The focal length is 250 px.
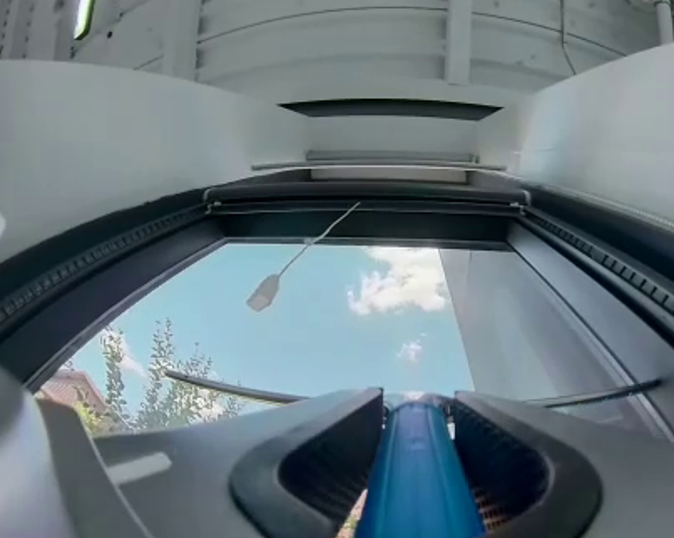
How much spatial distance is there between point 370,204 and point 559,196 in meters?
0.34

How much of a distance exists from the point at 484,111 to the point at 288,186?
1090 millimetres

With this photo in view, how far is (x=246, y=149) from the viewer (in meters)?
0.72

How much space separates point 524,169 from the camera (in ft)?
1.61

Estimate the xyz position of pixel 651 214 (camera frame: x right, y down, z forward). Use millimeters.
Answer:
(336, -65, 135)

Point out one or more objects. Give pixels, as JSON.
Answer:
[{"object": "blue handle", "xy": [405, 493]}, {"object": "pull cord", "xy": [265, 289]}, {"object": "blade", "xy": [229, 388]}]

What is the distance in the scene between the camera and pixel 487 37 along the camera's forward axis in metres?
0.92

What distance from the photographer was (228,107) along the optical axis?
2.017 ft

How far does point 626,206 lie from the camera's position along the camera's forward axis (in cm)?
17.3

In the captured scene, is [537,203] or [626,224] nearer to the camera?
[626,224]

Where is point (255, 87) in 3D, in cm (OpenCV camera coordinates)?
(-56.0, -108.0, 140.2)

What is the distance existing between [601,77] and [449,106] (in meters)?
0.98

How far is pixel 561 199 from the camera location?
1.003ft

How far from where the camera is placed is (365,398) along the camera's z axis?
0.317 ft

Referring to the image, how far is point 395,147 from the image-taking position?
105.1 cm

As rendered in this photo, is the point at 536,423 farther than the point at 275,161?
No

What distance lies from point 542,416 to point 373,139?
1195mm
